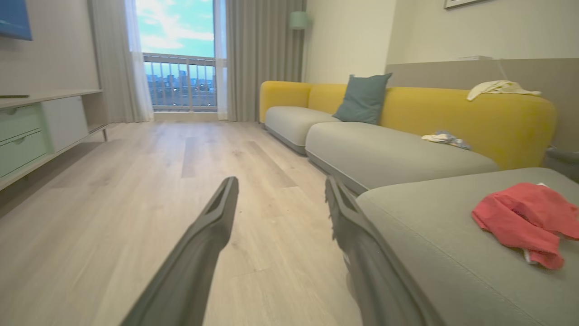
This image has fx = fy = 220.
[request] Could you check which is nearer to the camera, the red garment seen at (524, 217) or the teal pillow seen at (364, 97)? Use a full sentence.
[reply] Measured from the camera, the closer of the red garment seen at (524, 217) and the teal pillow seen at (364, 97) is the red garment.
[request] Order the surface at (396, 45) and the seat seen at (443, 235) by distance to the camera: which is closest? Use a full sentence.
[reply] Weighing the surface at (396, 45) against the seat seen at (443, 235) for camera distance, the nearer is the seat seen at (443, 235).
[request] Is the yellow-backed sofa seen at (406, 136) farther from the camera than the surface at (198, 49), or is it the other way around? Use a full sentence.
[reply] Of the yellow-backed sofa seen at (406, 136) and the surface at (198, 49), the one sitting further away is the surface at (198, 49).
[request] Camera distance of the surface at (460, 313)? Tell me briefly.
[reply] The surface at (460, 313) sits 0.37 m from the camera.
